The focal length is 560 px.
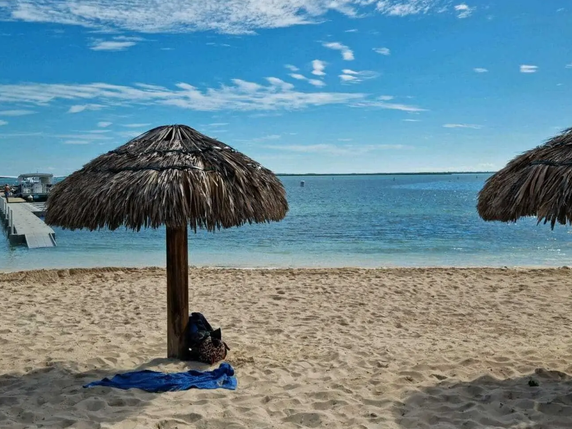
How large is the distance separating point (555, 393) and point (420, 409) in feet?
3.75

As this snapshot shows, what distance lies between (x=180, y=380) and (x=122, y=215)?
1.49 metres

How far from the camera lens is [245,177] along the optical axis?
5.24 meters

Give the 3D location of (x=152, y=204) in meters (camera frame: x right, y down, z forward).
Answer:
(-1.10, -0.08, 4.70)

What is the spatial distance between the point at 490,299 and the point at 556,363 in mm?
3759

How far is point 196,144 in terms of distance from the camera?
5.27 m

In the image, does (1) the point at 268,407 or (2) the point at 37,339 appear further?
(2) the point at 37,339

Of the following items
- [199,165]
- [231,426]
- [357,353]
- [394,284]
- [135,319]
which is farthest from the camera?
[394,284]

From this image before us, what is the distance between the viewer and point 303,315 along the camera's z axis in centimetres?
783

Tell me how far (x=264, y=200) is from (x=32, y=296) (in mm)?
5759

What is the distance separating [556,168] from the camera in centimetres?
453

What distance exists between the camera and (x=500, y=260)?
17306 mm

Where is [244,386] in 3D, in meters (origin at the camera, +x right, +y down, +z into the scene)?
(-0.36, 1.49, 4.85)

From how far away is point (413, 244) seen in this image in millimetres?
22194

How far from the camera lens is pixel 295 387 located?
482 centimetres

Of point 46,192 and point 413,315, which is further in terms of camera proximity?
point 46,192

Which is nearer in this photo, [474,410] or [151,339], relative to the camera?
[474,410]

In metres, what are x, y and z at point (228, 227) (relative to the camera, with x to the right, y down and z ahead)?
(-0.52, 0.12, 5.09)

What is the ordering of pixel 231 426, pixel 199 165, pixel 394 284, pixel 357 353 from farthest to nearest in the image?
pixel 394 284 > pixel 357 353 > pixel 199 165 > pixel 231 426

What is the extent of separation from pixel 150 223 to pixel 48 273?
824 centimetres

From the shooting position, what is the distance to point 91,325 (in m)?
7.31

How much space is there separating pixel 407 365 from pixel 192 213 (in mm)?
2517

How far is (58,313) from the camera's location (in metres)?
7.99
